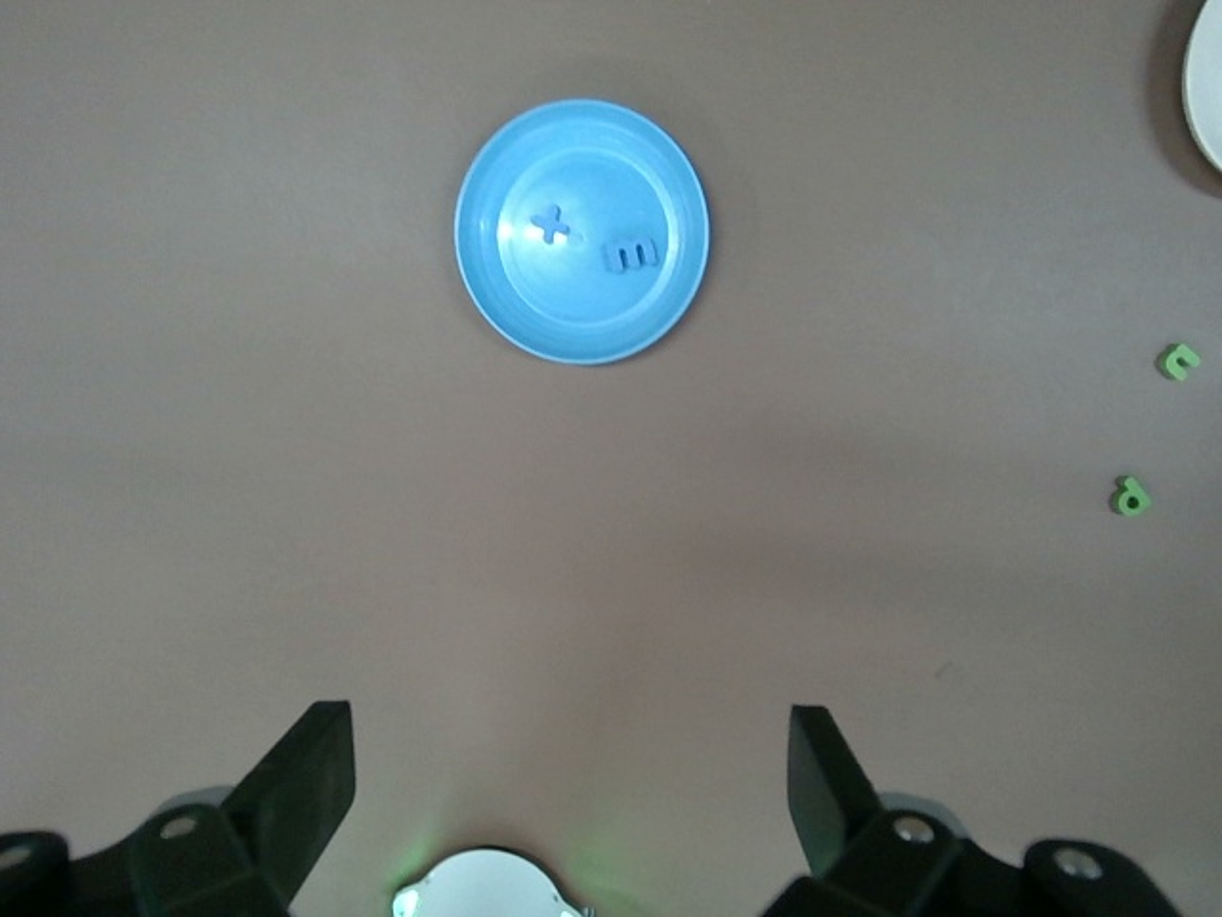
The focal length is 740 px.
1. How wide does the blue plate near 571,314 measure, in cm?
20.0 cm
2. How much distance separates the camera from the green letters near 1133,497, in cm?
63.4 cm
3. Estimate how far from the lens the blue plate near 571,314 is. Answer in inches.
23.9 in
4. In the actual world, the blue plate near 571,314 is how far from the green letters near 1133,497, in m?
0.507 m
